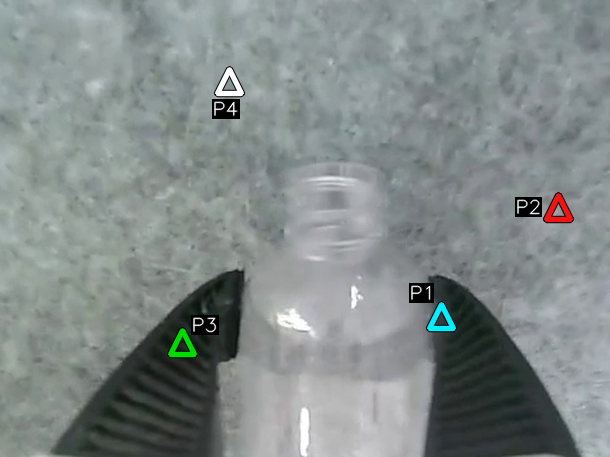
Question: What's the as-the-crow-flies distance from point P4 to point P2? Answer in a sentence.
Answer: Going straight from point P4 to point P2 covers 81 mm.

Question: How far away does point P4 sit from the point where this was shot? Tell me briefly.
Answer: The scene depth at point P4 is 122 mm.

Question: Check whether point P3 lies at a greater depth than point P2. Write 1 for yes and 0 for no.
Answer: 0

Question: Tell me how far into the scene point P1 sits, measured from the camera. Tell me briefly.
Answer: Point P1 appears at a camera distance of 116 mm.

